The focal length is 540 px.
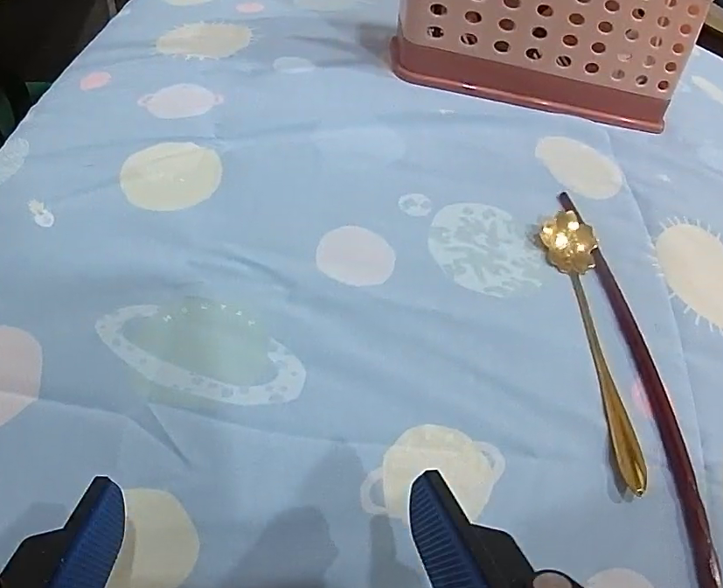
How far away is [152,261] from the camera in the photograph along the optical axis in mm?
191

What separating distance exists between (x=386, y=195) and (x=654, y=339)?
0.421ft

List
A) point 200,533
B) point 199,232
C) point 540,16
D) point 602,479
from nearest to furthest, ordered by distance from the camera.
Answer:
point 200,533 < point 602,479 < point 199,232 < point 540,16

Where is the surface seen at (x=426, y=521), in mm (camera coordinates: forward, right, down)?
(107, 15, 48)

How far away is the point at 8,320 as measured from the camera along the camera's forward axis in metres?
0.166

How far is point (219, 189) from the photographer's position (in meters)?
0.218

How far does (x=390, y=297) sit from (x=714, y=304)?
16.2cm

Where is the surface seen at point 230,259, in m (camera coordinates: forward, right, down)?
(0.196, -0.048, -0.013)

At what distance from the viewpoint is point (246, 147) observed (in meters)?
0.239

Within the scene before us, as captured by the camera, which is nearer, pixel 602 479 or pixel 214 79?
pixel 602 479

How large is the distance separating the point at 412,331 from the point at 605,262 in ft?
0.330

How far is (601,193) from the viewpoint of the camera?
0.823ft

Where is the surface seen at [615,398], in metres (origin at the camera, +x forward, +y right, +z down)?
(0.179, 0.094, 0.035)

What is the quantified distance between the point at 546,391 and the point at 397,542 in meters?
0.075

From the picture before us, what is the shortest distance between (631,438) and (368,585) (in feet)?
0.341

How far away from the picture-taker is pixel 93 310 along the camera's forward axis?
17.4 centimetres

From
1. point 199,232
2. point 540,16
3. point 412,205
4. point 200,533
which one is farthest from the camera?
point 540,16

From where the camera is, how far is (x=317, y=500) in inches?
5.73

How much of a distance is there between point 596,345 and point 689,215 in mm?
125

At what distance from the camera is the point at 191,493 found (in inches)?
5.53

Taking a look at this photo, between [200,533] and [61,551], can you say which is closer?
[61,551]

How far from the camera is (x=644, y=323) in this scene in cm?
20.4

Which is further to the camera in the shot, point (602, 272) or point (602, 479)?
point (602, 272)
